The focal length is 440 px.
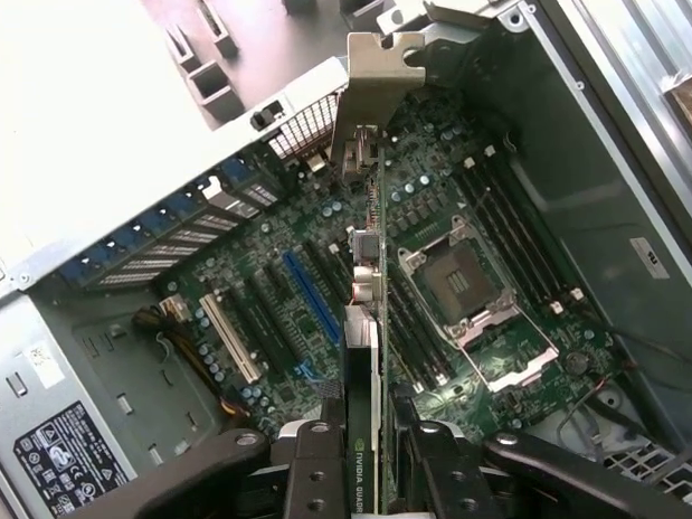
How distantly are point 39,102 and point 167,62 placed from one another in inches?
5.15

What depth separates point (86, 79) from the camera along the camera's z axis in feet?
1.375

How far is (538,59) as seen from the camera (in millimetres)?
253

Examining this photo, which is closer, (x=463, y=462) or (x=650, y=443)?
(x=463, y=462)

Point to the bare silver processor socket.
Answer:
(456,281)

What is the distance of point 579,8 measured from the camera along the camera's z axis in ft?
1.336

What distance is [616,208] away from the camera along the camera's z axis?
277 mm

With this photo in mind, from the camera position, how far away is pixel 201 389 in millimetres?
377

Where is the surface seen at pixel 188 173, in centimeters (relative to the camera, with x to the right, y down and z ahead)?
(-8.8, -4.8, 24.5)

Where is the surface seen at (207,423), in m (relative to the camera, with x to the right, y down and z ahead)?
(-0.113, 0.133, 0.355)

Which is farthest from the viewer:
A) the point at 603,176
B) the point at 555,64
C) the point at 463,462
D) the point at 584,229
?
the point at 584,229

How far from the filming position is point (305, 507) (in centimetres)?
7.5

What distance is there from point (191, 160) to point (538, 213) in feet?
0.955

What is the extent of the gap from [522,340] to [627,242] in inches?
5.17

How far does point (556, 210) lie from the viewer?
1.185 ft

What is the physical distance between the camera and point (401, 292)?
1.270 ft

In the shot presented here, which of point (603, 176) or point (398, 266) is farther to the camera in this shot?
point (398, 266)

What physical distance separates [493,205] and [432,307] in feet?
0.342
